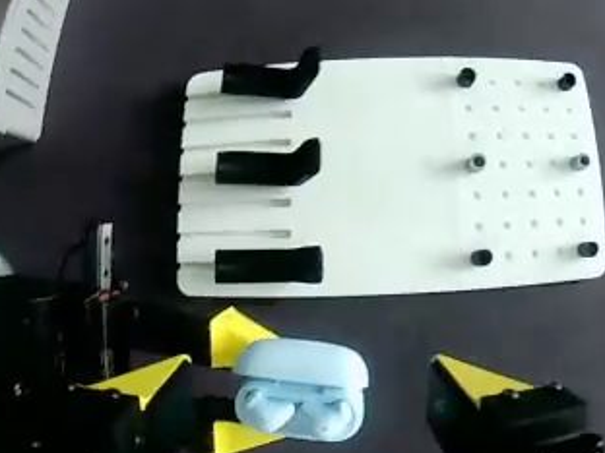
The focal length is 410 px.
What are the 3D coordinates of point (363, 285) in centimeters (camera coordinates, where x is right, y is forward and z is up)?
(3.8, 25.3, -3.7)

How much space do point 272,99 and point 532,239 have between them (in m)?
0.20

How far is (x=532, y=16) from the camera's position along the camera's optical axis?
0.26m

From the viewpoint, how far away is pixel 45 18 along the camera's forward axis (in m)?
0.30

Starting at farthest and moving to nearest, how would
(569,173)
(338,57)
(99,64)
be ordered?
(99,64) > (338,57) > (569,173)

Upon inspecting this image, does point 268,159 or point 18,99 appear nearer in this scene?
point 268,159

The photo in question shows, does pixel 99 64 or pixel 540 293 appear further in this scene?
pixel 99 64

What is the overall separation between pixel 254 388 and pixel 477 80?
0.24m

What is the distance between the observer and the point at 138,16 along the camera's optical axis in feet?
1.02

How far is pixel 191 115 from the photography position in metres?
0.28

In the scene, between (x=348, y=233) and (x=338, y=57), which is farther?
(x=338, y=57)

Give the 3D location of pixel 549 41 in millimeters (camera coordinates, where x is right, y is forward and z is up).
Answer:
(191, 253, 144)

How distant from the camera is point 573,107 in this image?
23.9cm

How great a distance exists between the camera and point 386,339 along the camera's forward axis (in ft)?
0.84

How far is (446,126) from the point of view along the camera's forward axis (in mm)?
253

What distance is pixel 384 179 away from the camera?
10.10 inches

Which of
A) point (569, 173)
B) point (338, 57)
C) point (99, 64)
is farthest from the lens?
point (99, 64)

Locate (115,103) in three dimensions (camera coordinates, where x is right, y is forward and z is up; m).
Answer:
(-0.156, 0.305, 0.101)

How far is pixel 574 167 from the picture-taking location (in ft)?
0.77

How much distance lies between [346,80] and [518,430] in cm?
24.7

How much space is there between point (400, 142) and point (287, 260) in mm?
105

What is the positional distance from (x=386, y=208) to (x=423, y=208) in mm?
24

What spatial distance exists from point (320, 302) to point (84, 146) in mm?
232
